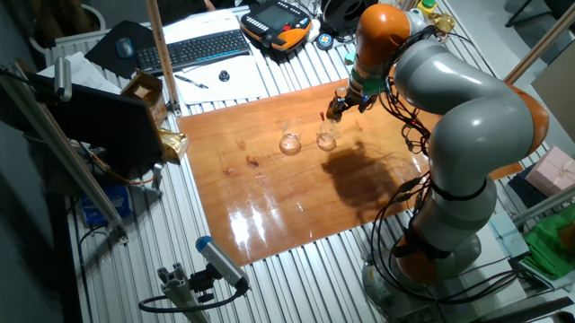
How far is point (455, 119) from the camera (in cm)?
71.7
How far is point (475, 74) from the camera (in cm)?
79.9
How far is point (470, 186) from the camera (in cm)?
75.6
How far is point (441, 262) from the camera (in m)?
0.916
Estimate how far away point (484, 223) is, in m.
0.855
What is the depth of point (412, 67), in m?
0.851
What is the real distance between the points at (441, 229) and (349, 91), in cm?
51.2
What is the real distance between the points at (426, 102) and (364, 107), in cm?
48.4
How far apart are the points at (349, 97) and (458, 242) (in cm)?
53.9
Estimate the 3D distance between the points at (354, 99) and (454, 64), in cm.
42.0
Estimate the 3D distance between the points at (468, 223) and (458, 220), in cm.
2.2
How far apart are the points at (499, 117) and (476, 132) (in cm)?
5.1
